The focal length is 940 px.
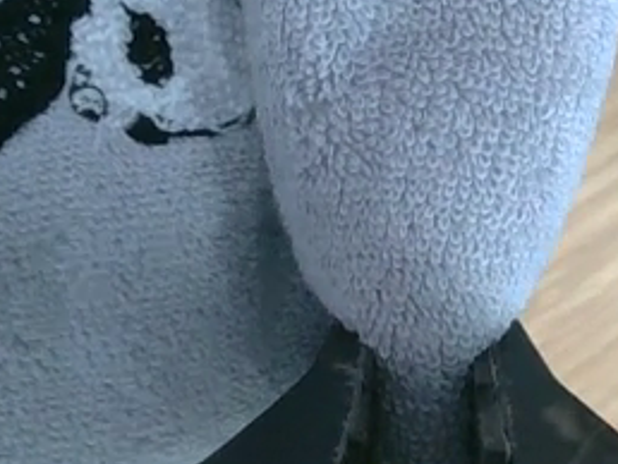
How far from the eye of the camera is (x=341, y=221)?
11.8 cm

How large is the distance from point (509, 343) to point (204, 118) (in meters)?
0.054

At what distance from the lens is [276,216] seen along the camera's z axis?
0.491ft

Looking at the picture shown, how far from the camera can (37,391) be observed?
14.3cm

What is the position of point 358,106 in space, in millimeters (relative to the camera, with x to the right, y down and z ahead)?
(6, -15, 115)

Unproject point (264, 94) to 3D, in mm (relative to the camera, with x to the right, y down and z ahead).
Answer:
(-5, -18, 121)

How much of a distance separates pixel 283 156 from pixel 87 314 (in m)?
0.041

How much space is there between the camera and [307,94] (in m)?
0.117

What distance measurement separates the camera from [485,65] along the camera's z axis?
0.111 m

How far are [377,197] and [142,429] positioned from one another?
0.062 m

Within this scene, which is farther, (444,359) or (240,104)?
(240,104)

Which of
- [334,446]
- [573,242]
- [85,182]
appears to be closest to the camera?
[334,446]

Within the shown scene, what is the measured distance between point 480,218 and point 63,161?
5.8cm

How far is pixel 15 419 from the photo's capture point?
0.144 m

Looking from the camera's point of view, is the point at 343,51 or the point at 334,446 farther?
the point at 343,51

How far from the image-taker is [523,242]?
0.116 metres

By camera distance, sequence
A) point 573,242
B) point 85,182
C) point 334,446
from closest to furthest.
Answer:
1. point 334,446
2. point 85,182
3. point 573,242

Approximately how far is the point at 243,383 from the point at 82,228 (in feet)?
0.125

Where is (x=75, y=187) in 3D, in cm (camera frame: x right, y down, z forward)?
(-3.1, -0.6, 13.5)

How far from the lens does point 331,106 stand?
116 millimetres

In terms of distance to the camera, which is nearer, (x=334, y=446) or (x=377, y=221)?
(x=334, y=446)

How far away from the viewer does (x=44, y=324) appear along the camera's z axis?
14.0cm
